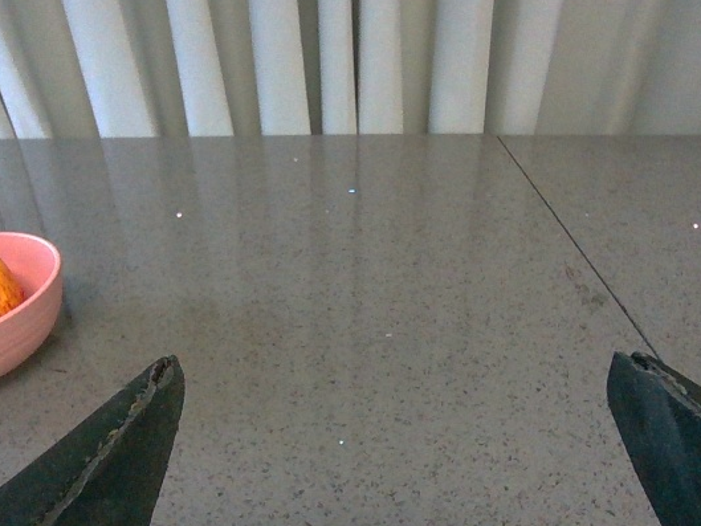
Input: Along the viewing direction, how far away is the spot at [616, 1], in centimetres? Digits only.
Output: 64.4
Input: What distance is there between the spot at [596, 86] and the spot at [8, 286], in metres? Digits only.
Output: 0.710
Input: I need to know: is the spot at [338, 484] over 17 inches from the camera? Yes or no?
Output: no
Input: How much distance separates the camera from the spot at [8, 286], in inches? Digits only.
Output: 12.4
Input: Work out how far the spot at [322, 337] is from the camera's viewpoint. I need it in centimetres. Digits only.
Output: 35.0
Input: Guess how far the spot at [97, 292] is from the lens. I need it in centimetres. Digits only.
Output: 39.2
